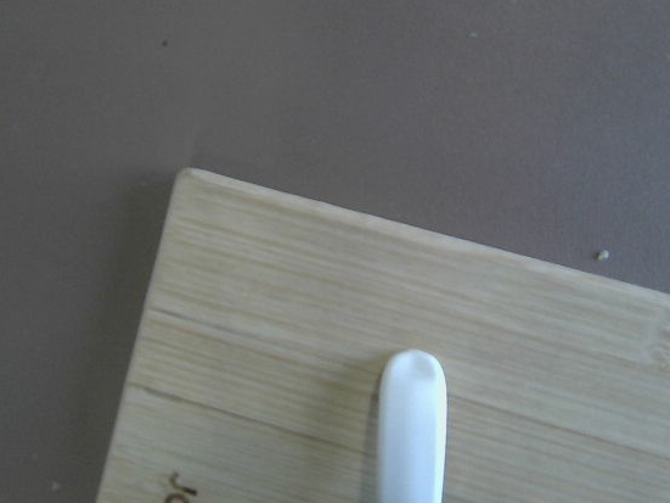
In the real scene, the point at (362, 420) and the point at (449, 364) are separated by 2.9 centimetres, point to point.
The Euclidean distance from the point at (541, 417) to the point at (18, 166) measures 17.6 centimetres.
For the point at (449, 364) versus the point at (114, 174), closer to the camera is the point at (449, 364).
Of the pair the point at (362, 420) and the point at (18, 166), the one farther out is the point at (18, 166).
